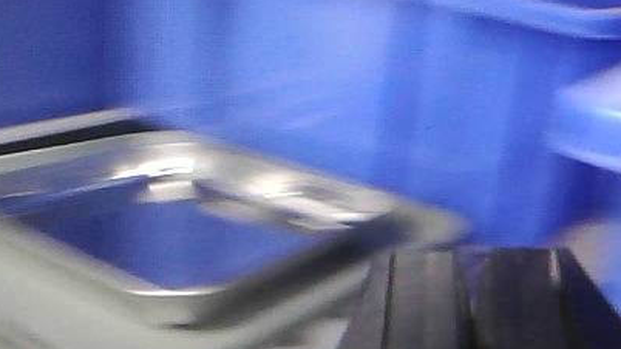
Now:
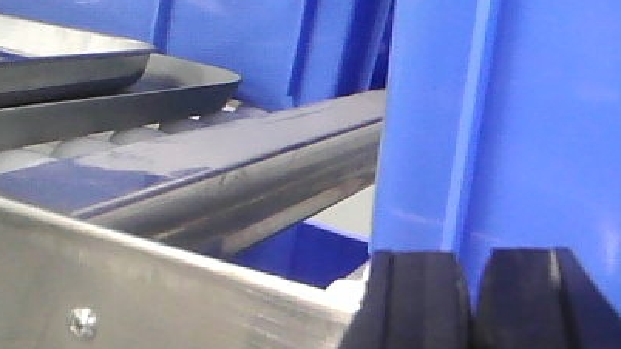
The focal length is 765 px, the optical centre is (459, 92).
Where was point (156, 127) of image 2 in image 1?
hidden
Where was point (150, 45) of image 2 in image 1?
[384, 193]
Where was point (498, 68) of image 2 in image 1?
out of view
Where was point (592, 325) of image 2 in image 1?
on the gripper
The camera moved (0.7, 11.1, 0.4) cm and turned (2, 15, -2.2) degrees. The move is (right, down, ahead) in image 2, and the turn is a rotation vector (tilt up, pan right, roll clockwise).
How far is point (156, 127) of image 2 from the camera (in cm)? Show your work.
Match in image 1: hidden, so can't triangulate
Depth ≈ 43.1 cm
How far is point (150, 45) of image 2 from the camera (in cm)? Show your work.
Match in image 1: (384, 193)
Lens distortion: small
Without the rotation = (384, 193) rotated by (-2, -15, 2.2) degrees = (166, 221)
Shift in y = 221 − 45 = 176 px
Pixels from centre = 221 − 92 = 129 px
Depth = (focal length × move down − pixels from centre × move ahead) ÷ shift = (765 × 11.1 − 129 × 0.4) ÷ 176 = (8491.5 − 51.6) ÷ 176 = 8439.9 ÷ 176 = 48.0 cm
